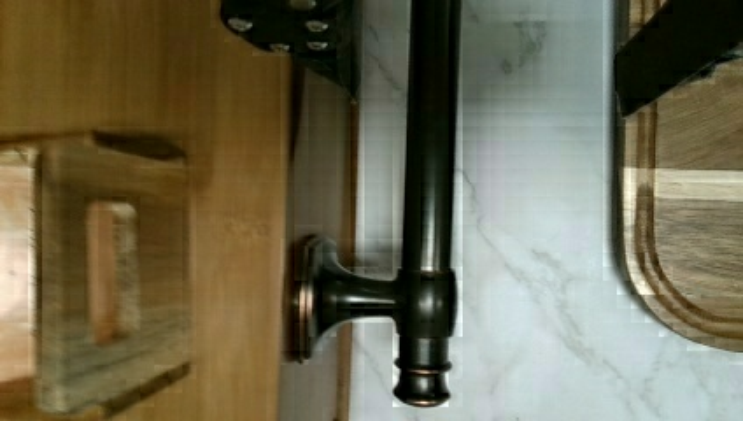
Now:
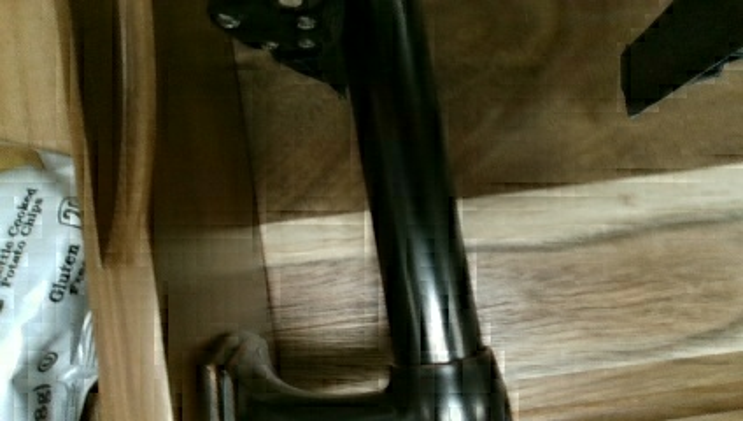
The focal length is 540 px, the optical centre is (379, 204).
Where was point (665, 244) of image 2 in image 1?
out of view
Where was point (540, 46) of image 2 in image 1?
out of view
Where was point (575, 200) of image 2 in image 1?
out of view
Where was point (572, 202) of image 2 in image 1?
out of view
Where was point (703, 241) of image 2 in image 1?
out of view
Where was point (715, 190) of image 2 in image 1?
out of view
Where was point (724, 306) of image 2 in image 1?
out of view
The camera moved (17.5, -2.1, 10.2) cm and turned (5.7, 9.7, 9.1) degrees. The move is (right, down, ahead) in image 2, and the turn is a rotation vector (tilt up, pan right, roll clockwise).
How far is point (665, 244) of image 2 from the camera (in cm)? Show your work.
Match in image 1: out of view, so can't triangulate
Depth by eye ≈ 19.2 cm
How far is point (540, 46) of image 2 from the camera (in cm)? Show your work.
Match in image 1: out of view, so can't triangulate
Depth by eye ≈ 19.7 cm
